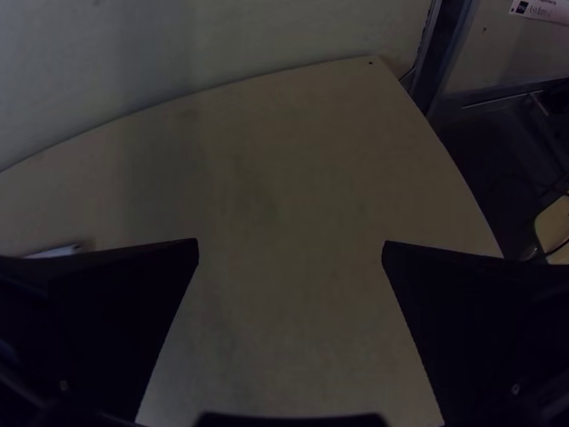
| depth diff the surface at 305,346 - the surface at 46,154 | -10.7 cm |
